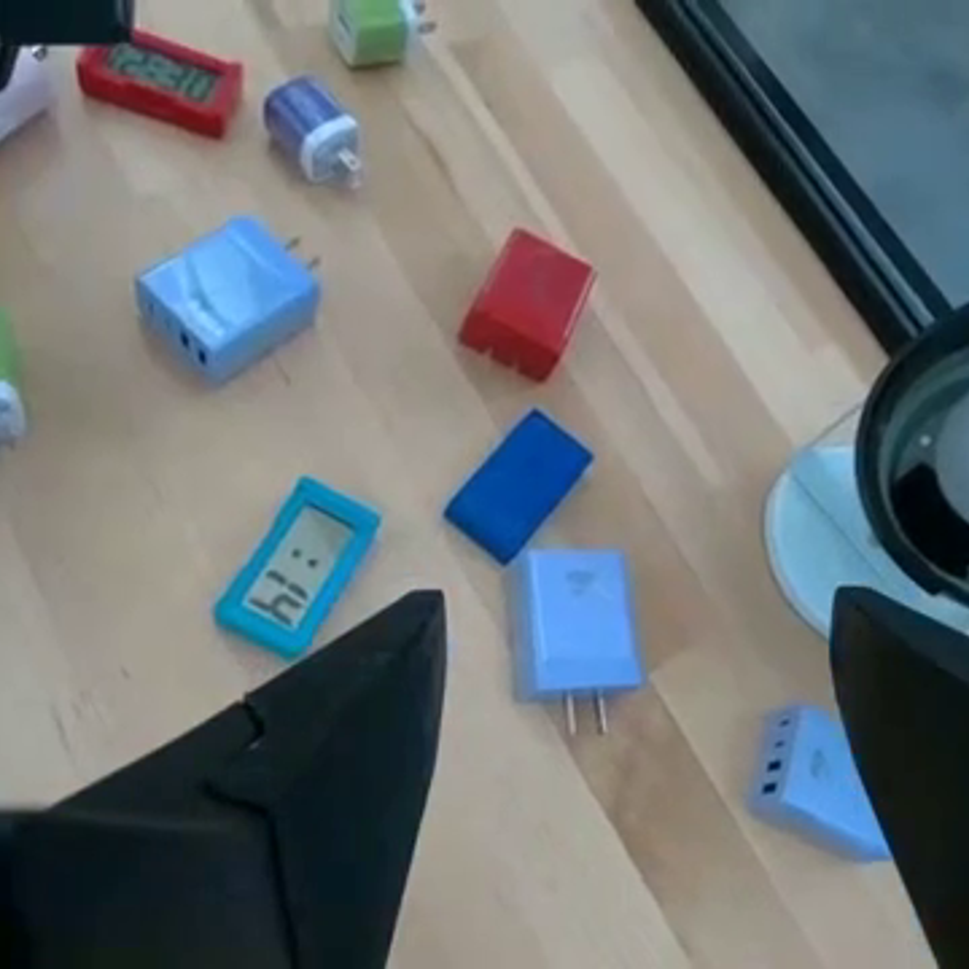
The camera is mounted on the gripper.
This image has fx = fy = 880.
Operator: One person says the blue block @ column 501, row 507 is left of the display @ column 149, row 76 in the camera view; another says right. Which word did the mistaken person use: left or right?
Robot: Left.
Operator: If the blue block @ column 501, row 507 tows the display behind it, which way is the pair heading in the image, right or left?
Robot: Right.
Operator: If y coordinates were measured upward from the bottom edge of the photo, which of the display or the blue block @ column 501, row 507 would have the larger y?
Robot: The display.
